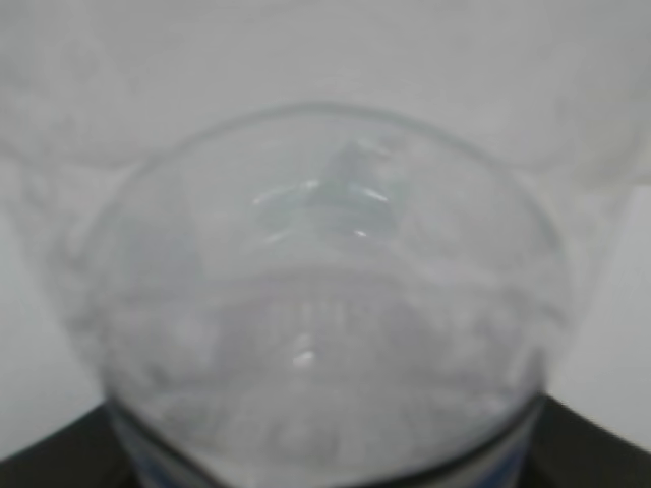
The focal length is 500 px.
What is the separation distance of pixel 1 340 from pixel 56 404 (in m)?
0.068

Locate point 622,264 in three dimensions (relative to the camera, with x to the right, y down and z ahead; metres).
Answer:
(0.170, 0.023, 0.292)

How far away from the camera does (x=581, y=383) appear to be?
233 mm

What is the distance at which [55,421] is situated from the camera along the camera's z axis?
244mm

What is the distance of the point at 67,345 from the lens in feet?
0.926

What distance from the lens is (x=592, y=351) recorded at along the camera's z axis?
0.810 feet

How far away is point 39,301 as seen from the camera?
1.021ft

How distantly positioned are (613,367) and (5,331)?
0.328 m

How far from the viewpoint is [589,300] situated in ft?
0.894

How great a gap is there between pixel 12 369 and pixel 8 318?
0.144 feet

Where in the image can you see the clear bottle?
(326, 326)

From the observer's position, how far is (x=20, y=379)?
0.870ft

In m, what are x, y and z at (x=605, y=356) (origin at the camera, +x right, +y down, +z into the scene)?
(0.134, 0.063, 0.243)

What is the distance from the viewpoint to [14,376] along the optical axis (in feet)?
0.876
